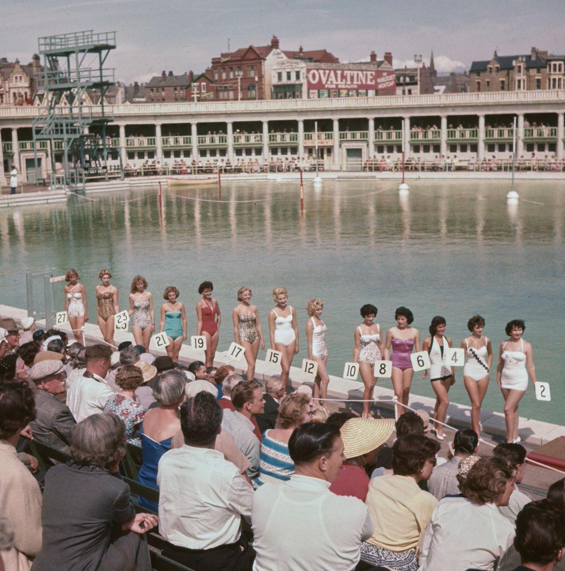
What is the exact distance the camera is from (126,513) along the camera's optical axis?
4.46 m

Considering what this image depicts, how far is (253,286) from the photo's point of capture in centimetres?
2446

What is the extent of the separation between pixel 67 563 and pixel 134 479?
2274mm

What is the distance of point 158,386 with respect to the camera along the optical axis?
21.2 ft

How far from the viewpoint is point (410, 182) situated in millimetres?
72466

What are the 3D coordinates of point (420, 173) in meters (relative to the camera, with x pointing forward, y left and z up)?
(76.62, -13.26, 10.77)

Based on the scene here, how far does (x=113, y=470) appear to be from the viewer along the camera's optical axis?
494 centimetres

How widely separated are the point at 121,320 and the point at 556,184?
58.7m

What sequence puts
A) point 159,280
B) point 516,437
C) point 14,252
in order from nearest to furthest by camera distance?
point 516,437 < point 159,280 < point 14,252

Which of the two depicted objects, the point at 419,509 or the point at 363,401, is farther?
the point at 363,401

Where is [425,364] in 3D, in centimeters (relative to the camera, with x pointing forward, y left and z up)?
(1111, -200, -111)

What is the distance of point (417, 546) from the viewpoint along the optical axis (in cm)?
528

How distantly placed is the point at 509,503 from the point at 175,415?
2704mm

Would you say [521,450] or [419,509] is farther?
[521,450]

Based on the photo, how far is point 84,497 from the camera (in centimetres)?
435

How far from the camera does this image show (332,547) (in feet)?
14.1

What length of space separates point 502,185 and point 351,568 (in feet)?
213

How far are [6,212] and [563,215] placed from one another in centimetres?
3567

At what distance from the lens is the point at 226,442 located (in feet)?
19.3

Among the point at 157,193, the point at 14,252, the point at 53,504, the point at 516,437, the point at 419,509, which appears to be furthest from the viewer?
the point at 157,193

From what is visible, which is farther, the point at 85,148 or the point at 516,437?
the point at 85,148

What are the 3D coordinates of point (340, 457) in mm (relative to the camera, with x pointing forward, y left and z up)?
(4770, -349, -1041)

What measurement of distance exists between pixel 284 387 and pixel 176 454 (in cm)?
445
